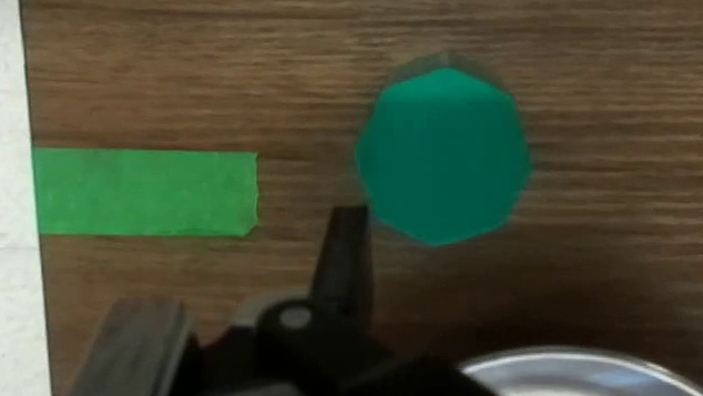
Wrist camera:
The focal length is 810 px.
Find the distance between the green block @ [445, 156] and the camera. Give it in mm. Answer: Looks like 170mm.
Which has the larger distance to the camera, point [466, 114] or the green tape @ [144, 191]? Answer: The farther one is the green tape @ [144, 191].
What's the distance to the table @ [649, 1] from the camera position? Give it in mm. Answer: The table @ [649, 1] sits about 204mm away.
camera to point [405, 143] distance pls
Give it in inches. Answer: Estimated at 6.7in.
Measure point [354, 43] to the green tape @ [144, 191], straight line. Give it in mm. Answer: ~71mm
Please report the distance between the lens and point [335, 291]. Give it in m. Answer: It's roughly 0.127m from the lens.
